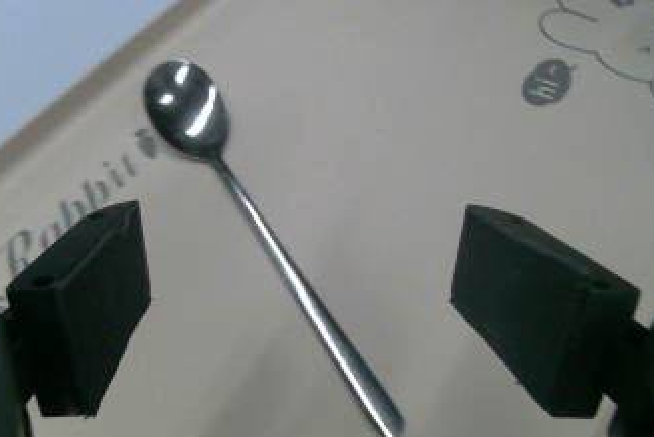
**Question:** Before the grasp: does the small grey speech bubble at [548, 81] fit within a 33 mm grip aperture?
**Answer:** Yes.

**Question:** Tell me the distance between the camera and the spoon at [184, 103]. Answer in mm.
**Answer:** 202 mm.

